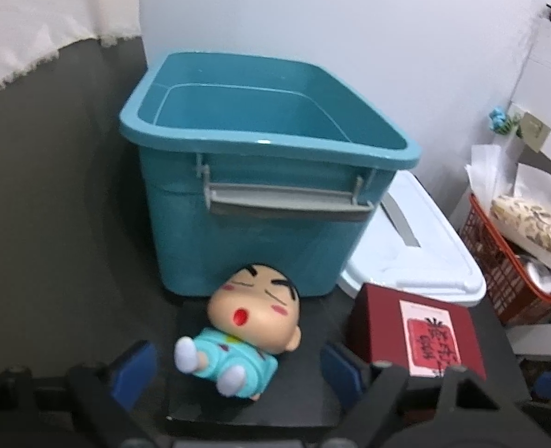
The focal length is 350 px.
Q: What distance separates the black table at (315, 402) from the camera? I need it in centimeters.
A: 22.0 centimeters
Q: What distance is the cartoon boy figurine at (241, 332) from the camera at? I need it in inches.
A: 7.8 inches
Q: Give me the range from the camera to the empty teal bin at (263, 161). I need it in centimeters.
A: 19.1 centimeters
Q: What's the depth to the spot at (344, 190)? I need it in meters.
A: 0.212 meters
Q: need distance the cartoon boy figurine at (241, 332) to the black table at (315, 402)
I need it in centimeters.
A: 8.3 centimeters
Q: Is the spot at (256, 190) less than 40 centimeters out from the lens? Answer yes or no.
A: Yes
